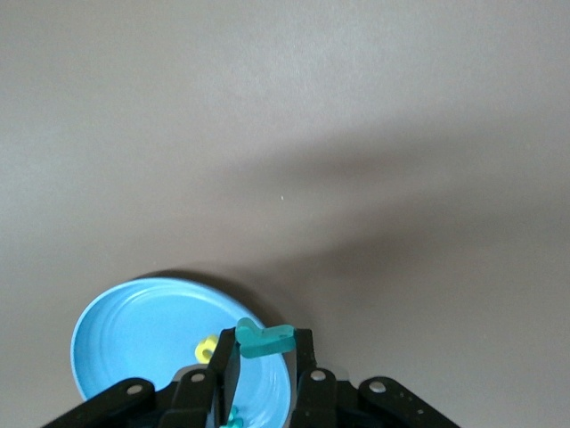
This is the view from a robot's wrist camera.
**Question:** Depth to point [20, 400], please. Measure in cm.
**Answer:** 36.6

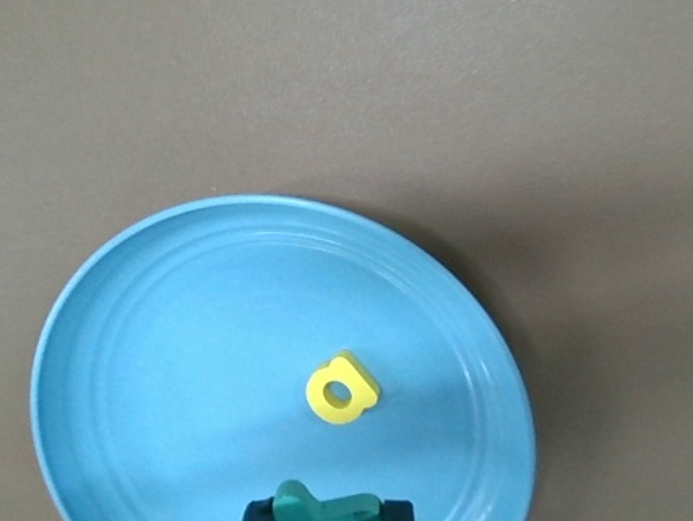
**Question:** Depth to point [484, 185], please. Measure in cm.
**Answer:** 22.8

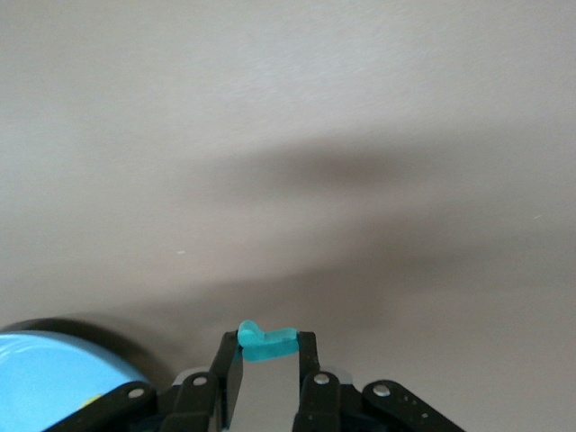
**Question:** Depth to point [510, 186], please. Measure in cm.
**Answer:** 20.3

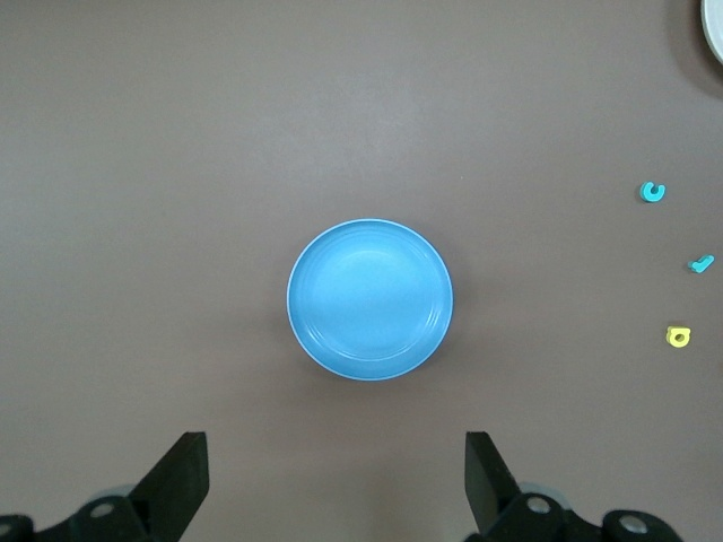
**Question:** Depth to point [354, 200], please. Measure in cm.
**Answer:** 52.6

